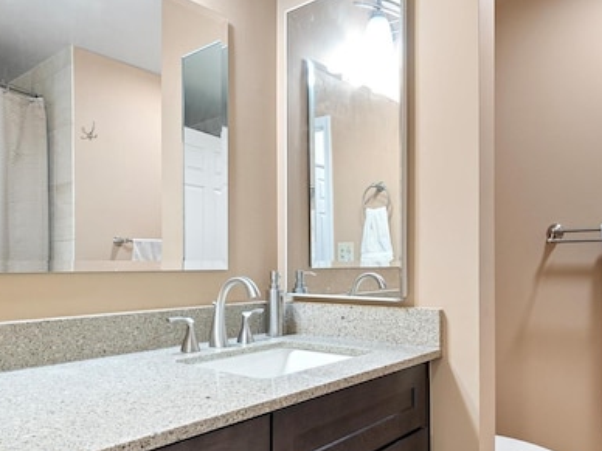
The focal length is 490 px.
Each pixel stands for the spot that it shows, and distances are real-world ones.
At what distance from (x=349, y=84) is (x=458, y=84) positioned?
38 cm

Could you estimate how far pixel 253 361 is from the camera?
1.45m

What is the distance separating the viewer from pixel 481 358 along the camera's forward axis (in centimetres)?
135

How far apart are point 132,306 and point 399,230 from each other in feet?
2.68

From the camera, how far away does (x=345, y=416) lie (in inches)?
41.4

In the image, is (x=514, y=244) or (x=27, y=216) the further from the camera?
(x=514, y=244)

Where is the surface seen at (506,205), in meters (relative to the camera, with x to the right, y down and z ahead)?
(0.92, -0.08, 2.33)

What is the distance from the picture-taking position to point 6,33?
1.14 m

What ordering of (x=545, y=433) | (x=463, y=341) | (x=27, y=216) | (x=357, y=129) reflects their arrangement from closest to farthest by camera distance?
1. (x=27, y=216)
2. (x=463, y=341)
3. (x=357, y=129)
4. (x=545, y=433)

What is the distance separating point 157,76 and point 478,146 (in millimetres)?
938

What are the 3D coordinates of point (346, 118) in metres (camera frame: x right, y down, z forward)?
(0.15, -0.35, 1.72)

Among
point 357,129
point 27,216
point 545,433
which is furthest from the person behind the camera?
point 545,433

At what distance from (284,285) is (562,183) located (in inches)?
50.8

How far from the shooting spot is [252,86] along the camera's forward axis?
179cm

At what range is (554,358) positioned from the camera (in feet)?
7.04

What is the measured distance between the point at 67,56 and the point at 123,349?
77 centimetres

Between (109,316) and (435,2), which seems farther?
(435,2)

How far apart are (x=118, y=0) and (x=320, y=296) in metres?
1.09

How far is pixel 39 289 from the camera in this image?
3.75ft

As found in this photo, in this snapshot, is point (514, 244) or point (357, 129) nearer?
point (357, 129)

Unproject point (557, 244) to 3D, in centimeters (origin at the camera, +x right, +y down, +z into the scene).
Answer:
(108, 9, 218)

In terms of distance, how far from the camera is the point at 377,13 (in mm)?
1633

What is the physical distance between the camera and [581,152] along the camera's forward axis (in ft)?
7.12
